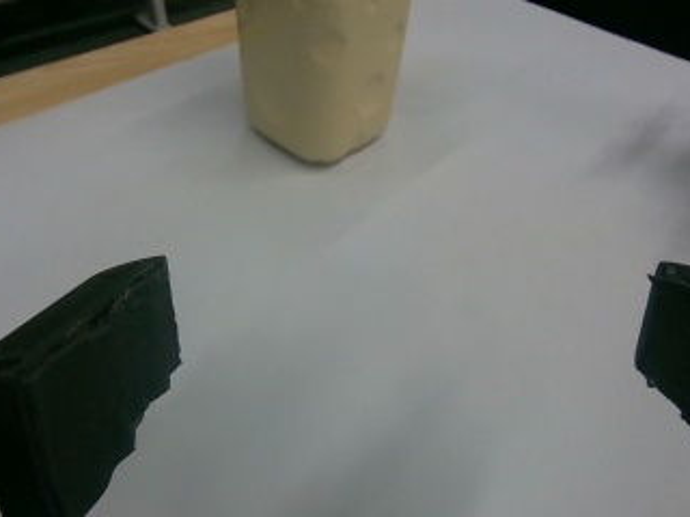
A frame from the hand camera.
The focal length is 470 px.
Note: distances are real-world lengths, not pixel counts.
Query: How far are the point at (479, 61) and the point at (440, 106) from each other? Tell me briefly.
Result: Looks like 10.4cm.
Query: ok so the point at (307, 158) and the point at (93, 380), which one is further away from the camera in this shot
Tell me briefly.
Result: I'd go with the point at (307, 158).
Query: is the point at (440, 106) behind the point at (22, 378) depth-wise
Write 1 for yes and 0 for no.
Result: 1
Query: Between the point at (479, 61) and the point at (218, 207), which is nearer the lens? Tell me briefly.
Result: The point at (218, 207), by the look of it.
